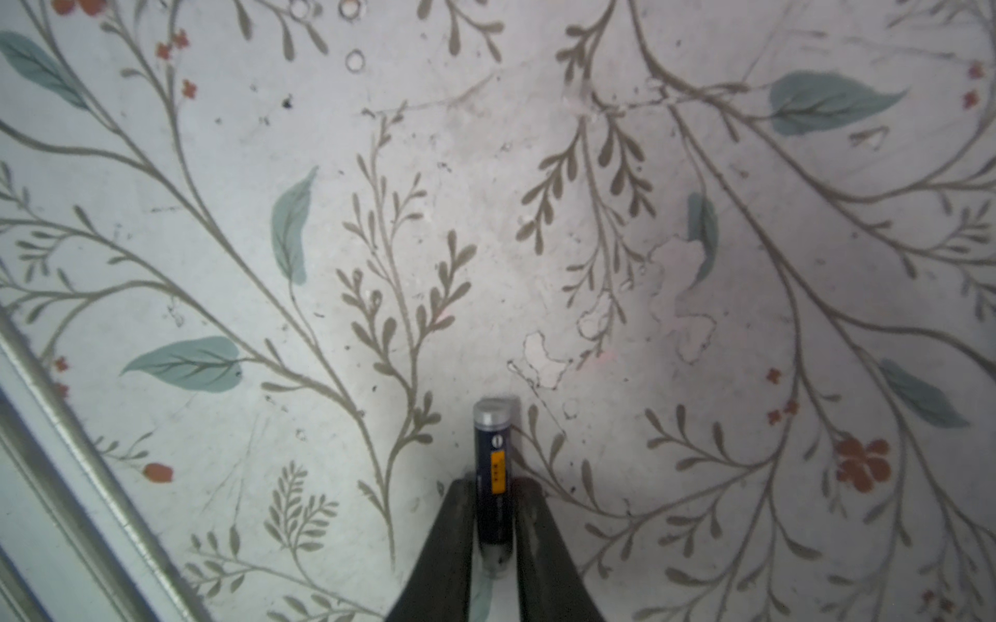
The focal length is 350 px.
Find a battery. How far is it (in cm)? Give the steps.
Position in the image: (496, 409)
Edges: (495, 397), (495, 574)
Span in the image = 574 - 397 = 177 px
Physical span ~ 4.5 cm
Depth = focal length * physical span / span in the image = 350 * 4.5 / 177 = 8.9 cm
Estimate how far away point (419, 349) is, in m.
0.094
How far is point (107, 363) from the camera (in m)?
0.097
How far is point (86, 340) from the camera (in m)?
0.096
